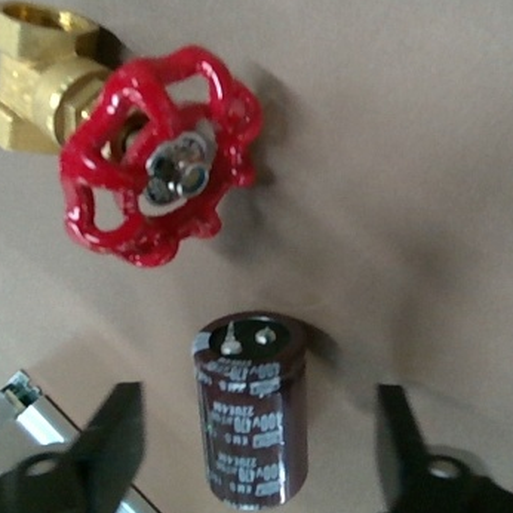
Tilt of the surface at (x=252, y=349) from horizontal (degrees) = 85
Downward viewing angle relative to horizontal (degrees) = 55
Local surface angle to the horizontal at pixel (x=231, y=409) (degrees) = 4
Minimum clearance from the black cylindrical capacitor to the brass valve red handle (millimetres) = 27
